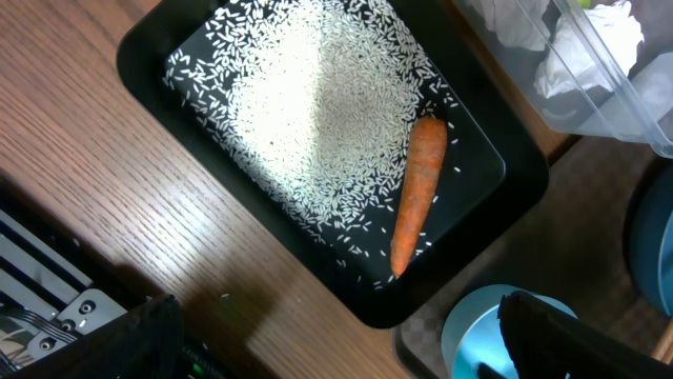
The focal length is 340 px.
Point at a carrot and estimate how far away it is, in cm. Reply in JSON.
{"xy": [424, 157], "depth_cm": 25.4}
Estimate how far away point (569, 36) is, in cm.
19.3
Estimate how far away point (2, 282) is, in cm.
23.5
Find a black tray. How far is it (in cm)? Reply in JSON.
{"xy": [487, 195], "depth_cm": 29.6}
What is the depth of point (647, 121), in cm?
19.8
